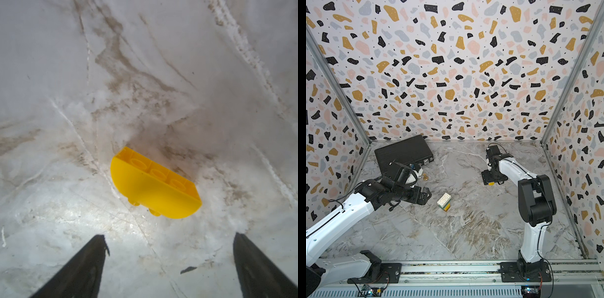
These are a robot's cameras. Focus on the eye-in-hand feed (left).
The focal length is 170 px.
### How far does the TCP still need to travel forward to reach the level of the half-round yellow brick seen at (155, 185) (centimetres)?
roughly 2.2 centimetres

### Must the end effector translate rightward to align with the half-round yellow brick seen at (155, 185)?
no

